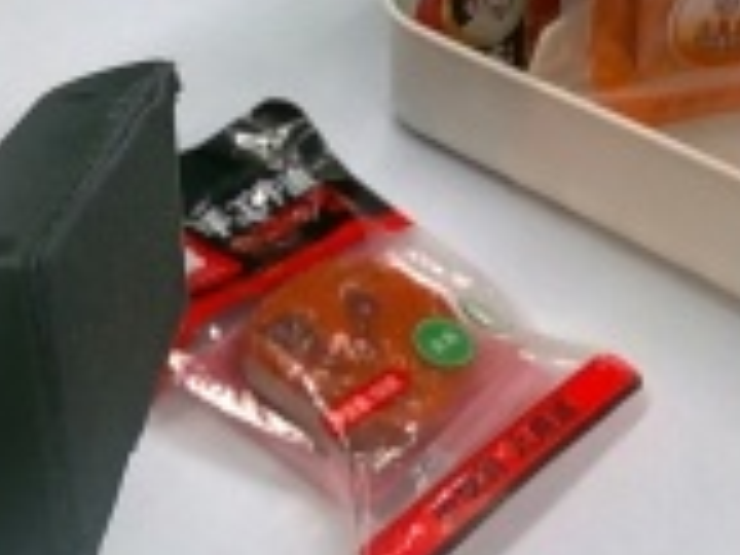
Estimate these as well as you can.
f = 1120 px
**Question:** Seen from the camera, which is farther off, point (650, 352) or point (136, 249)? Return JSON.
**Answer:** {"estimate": "point (650, 352)"}

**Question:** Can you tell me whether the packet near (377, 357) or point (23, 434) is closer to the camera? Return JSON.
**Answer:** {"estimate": "point (23, 434)"}

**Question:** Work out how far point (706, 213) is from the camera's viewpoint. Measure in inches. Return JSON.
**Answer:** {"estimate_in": 12.9}

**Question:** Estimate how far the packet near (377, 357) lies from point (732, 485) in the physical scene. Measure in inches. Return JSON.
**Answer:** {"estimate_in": 4.0}

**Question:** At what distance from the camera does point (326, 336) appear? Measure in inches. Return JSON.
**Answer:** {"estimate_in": 11.9}

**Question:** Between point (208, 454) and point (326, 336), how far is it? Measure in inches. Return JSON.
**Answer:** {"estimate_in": 1.7}

